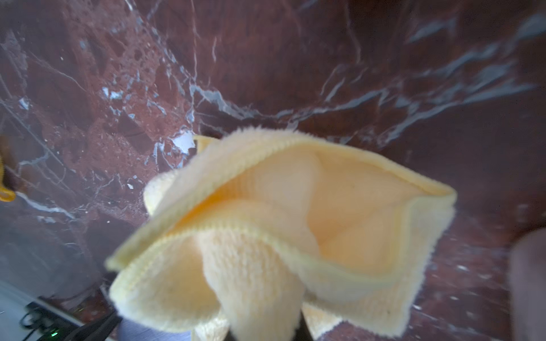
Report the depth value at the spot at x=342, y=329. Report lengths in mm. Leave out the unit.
149
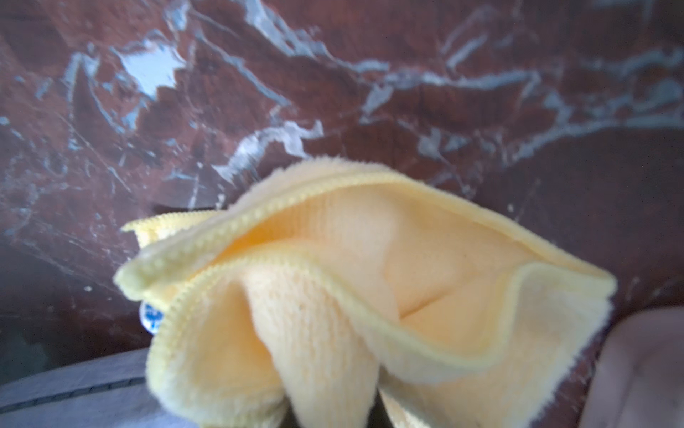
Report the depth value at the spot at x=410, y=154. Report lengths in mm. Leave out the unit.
83
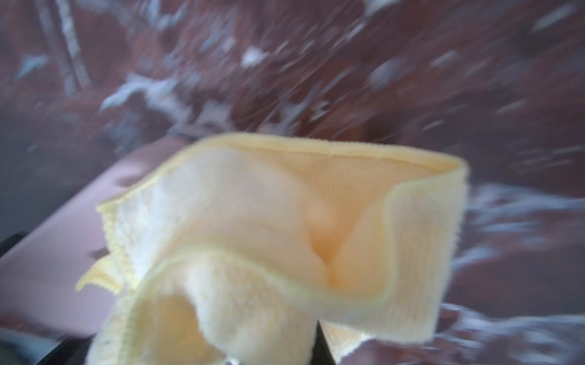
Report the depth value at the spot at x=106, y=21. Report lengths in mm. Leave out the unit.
85
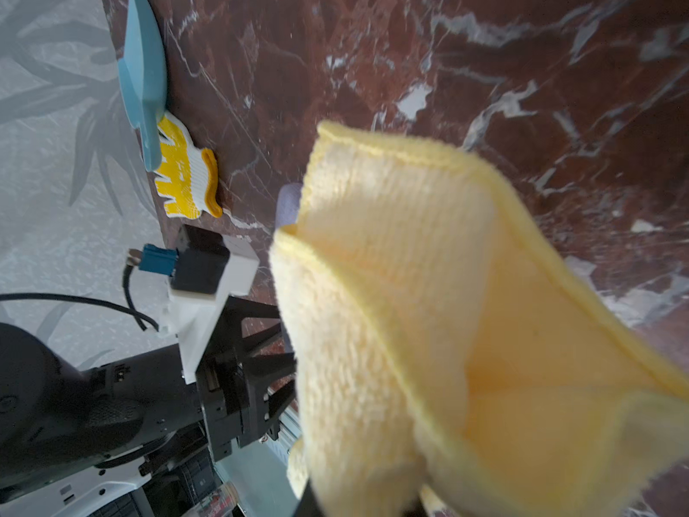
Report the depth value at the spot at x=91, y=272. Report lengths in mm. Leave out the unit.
583
